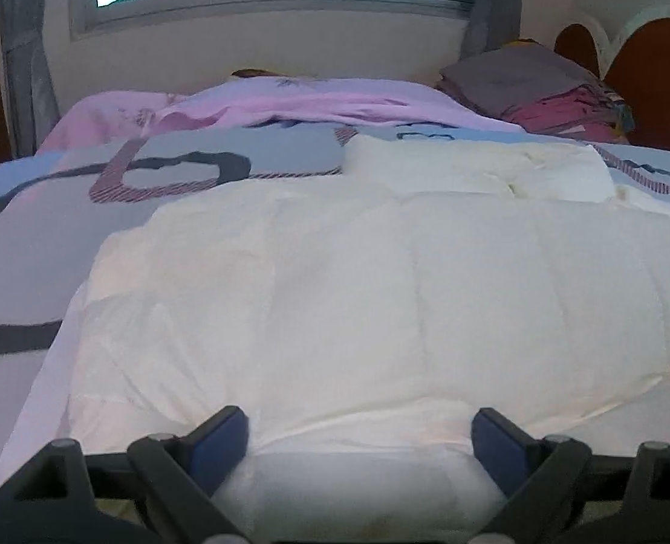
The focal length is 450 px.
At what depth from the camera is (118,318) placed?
0.575 feet

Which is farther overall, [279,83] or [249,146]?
[279,83]

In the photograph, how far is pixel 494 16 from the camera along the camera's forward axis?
5.042 feet

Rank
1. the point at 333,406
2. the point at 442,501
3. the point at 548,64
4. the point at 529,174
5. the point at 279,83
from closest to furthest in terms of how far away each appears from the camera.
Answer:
the point at 442,501 < the point at 333,406 < the point at 529,174 < the point at 279,83 < the point at 548,64

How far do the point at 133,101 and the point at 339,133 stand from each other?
67.1cm

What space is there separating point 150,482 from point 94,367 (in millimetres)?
95

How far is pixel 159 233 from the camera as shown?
0.222 metres

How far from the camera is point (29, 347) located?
0.191 m

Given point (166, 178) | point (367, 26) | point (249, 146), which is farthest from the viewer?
point (367, 26)

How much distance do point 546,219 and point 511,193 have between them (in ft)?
0.318

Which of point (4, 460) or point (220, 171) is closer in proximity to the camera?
point (4, 460)

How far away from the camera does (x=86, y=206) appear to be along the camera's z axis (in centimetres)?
31.4

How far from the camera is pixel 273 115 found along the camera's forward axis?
57.4 cm

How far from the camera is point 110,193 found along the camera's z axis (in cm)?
33.3

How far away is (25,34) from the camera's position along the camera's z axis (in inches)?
45.31

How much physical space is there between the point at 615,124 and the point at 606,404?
56.39 inches

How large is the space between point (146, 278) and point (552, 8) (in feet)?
6.791

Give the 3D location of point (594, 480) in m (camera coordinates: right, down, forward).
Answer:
(0.058, 0.046, 0.080)

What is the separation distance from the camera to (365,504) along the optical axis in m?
0.115

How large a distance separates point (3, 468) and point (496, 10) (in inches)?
77.47

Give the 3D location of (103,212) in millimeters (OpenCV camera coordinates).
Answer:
(-176, -48, 306)

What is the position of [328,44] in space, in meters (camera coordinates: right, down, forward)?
(-0.037, -0.875, 1.566)

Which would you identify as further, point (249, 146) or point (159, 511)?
point (249, 146)
